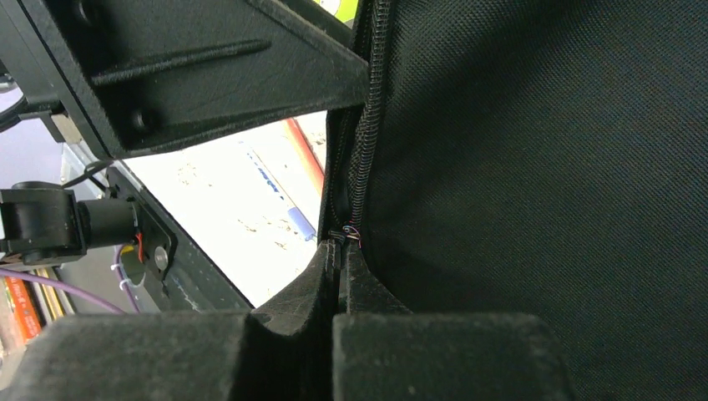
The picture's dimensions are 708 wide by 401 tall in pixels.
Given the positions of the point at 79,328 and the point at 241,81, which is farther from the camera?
the point at 241,81

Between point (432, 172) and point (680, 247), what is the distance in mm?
116

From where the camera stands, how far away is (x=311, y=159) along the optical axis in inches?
11.92

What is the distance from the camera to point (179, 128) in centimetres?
11.5

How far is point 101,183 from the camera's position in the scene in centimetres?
52.6

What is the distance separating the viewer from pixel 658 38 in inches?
5.83

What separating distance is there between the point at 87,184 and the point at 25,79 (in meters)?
0.595

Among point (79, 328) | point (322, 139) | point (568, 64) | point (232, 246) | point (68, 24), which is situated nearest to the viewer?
point (79, 328)

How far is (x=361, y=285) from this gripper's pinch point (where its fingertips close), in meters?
0.056

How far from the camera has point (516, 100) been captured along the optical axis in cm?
16.9

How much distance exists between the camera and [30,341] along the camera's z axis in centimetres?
60.9

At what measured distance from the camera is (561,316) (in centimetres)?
18.9

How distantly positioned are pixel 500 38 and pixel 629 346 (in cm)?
16.3

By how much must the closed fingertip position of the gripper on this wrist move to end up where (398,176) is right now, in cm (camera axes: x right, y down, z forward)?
(2.7, -3.2, 3.9)

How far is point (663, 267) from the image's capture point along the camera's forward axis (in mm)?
166

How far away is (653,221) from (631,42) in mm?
79

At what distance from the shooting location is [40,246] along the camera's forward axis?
37.4cm

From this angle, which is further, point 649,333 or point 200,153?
point 200,153

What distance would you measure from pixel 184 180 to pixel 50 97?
33.6 cm

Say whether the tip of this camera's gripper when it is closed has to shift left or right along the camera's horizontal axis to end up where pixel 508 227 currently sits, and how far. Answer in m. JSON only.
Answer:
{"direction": "right", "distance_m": 0.085}

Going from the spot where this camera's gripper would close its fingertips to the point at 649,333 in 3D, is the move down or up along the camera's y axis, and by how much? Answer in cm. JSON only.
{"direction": "down", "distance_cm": 4.5}

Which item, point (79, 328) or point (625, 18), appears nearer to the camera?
point (79, 328)

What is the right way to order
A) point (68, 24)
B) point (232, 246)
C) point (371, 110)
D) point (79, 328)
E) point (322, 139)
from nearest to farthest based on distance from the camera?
1. point (79, 328)
2. point (68, 24)
3. point (371, 110)
4. point (322, 139)
5. point (232, 246)

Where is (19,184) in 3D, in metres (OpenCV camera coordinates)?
(-0.364, -0.020, 0.387)

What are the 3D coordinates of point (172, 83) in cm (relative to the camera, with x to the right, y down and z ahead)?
(-5.7, -3.7, 11.1)

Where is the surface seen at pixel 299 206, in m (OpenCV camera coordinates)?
(-0.050, 0.003, 0.316)

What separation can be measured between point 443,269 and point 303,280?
127 millimetres
